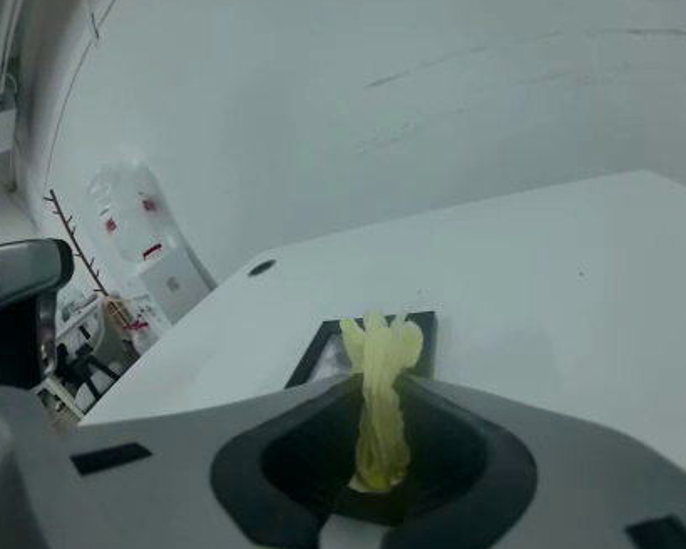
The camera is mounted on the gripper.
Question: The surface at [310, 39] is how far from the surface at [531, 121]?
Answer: I'd say 25.1 inches.

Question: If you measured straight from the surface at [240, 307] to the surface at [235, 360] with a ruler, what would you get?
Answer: ~5.6 inches

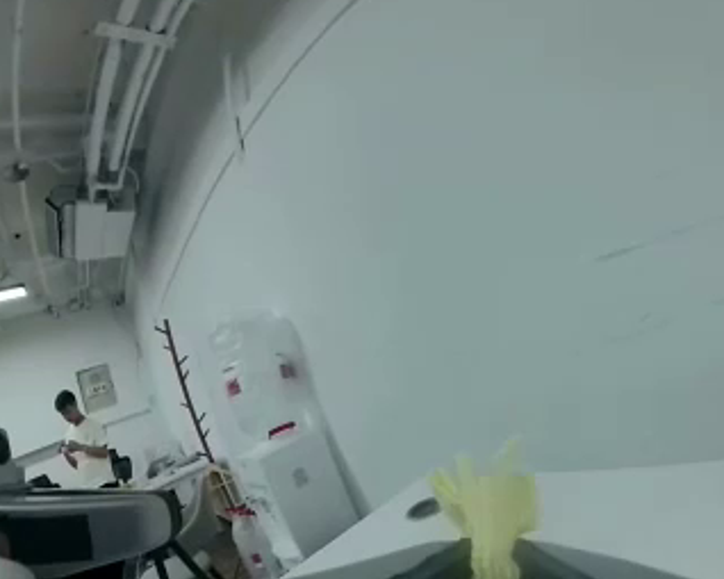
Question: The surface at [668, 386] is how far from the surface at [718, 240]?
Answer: I'd say 11.0 inches.

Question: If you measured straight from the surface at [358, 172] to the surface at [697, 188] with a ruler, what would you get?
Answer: ~33.6 inches

